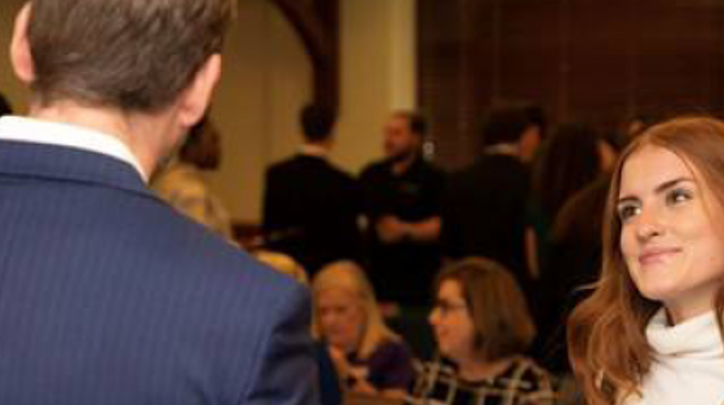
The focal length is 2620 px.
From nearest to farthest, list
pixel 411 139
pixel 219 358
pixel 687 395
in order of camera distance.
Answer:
pixel 219 358, pixel 687 395, pixel 411 139

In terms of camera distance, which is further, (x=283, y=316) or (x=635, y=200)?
(x=635, y=200)

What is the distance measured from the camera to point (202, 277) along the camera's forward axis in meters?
2.18

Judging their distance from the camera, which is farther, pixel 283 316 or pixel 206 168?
pixel 206 168

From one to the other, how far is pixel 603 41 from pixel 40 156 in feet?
41.8

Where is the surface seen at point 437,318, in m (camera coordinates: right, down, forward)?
(0.19, 0.30, 6.66)

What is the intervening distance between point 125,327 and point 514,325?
446cm

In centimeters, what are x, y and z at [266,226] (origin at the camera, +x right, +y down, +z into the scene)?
(-41, 10, 1124)

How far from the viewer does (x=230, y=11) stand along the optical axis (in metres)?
2.27

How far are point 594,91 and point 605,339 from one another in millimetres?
11373

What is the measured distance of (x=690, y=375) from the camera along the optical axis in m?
3.35

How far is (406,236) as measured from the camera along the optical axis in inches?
434

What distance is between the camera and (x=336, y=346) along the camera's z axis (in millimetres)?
8063

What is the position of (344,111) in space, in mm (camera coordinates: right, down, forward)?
(-103, -545, 15733)

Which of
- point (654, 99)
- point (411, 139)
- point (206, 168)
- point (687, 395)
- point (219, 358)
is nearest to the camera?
point (219, 358)

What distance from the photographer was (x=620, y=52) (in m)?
14.7

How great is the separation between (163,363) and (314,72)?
13650 mm

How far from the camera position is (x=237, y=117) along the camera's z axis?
654 inches

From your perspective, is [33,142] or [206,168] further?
[206,168]

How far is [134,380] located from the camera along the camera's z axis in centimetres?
215

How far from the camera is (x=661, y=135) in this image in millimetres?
3503

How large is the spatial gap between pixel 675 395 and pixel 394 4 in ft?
40.6

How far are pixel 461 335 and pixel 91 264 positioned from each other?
438cm
